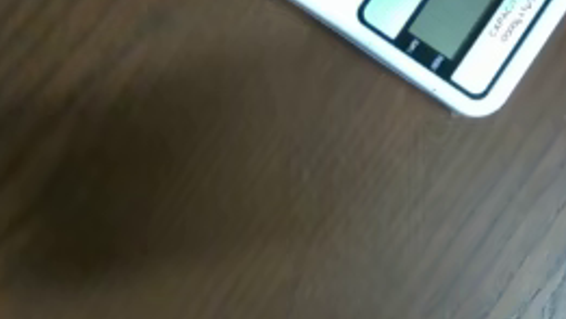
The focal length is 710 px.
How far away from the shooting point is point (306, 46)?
0.274 m

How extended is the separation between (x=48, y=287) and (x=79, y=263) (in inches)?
0.60

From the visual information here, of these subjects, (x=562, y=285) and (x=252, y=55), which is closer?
(x=562, y=285)

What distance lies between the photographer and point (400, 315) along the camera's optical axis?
0.855 feet

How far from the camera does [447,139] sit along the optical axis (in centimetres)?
26.3

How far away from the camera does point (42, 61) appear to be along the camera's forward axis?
0.291m

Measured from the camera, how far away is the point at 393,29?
251 millimetres

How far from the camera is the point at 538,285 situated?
25.4 centimetres

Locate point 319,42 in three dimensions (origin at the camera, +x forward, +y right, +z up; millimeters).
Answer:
(274, 14, 46)

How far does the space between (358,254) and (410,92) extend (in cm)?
6.4

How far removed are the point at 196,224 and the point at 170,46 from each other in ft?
0.236

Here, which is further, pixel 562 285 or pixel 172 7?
pixel 172 7

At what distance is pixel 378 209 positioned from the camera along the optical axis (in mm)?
265

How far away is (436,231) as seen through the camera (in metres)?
0.261

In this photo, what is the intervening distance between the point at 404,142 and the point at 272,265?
0.223 ft

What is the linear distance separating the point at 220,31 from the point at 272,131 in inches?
1.81

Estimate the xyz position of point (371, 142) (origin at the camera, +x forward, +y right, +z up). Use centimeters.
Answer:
(26.7, 3.4, 0.7)

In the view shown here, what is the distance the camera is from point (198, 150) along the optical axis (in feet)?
0.911

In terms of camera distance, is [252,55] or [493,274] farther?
[252,55]

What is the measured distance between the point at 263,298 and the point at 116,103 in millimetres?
97

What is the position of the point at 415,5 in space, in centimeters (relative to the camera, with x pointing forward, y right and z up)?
(25.1, 4.8, 5.6)
